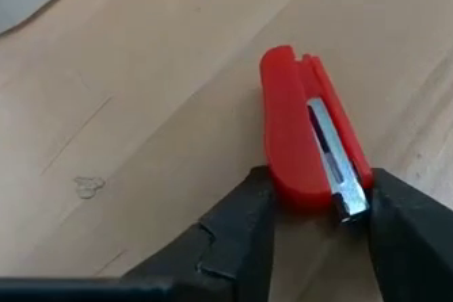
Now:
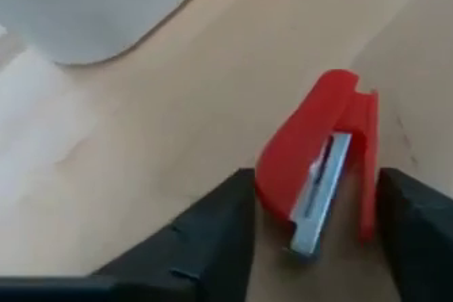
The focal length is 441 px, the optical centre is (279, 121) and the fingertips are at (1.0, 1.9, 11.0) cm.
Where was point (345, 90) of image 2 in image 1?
[291, 62]
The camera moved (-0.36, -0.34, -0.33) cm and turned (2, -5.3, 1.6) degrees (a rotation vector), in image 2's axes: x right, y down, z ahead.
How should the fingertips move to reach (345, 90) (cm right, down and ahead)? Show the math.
In image 1: (291, 62)
Lens distortion: small
With the camera's turn undone = (291, 62) rotated by (-2, 5.3, -1.6) degrees = (330, 76)
Shift in x = 330 - 345 = -15 px
Pixels from centre = 330 - 279 = 51 px
Depth = (focal length × move right - pixels from centre × move ahead) / shift = (441 × (-0.36) - 51 × (-0.33)) / (-15) = (-158.76 - (-16.83)) / (-15) = -141.93 / (-15) = 9.5 cm
Right of the camera = (x - centre x) × depth / focal length = (345 - 279) × 9.5 / 441 = 1.4 cm
Down from the camera = (y - centre y) × depth / focal length = (90 - 121) × 9.5 / 441 = -0.7 cm
Offset = (right, down, depth) - fingertips = (1.4, -0.7, 9.5) - (1.0, 1.9, 11.0) = (0.4, -2.6, -1.5) cm
Between the fingers? no
